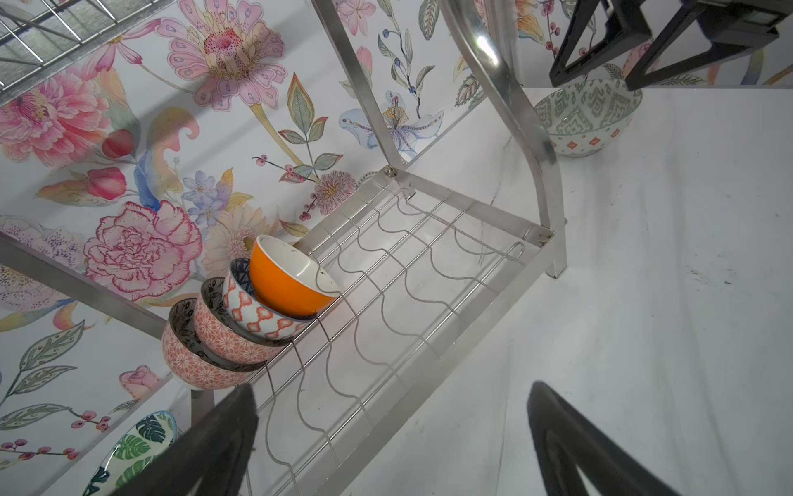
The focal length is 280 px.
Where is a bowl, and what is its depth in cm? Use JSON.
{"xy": [295, 288], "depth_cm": 28.7}
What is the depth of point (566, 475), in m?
0.08
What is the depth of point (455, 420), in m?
0.24
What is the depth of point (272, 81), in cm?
43.6
